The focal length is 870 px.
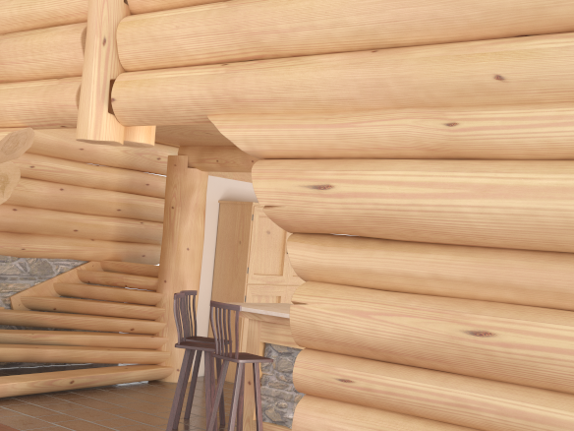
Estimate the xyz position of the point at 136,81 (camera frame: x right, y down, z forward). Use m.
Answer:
(-1.22, -1.08, 7.01)

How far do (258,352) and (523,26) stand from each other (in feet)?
13.4

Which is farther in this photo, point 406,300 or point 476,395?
point 406,300

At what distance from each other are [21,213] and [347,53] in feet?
20.0

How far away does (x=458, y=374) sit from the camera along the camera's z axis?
5289 mm

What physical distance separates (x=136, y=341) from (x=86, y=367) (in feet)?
3.73

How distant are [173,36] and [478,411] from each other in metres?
3.63

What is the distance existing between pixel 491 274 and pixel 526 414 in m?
0.82

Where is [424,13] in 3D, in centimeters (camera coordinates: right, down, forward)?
(84, -124, 552)

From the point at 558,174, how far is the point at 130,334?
722cm

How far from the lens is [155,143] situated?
1262 centimetres

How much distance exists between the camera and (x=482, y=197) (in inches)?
201

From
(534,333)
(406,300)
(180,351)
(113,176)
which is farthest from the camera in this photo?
(113,176)

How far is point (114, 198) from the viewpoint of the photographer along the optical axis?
1190cm

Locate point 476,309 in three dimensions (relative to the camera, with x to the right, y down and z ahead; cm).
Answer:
(110, 55, 518)

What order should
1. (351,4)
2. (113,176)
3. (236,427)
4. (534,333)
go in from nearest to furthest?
(534,333)
(351,4)
(236,427)
(113,176)

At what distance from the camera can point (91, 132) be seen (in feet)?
23.5

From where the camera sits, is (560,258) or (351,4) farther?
(351,4)

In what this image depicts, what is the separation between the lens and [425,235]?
5.45 m

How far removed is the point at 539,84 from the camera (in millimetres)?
5048

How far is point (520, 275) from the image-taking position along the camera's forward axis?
5083 mm

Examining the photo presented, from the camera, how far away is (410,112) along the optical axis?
5.57 meters

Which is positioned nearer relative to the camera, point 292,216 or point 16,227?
point 292,216
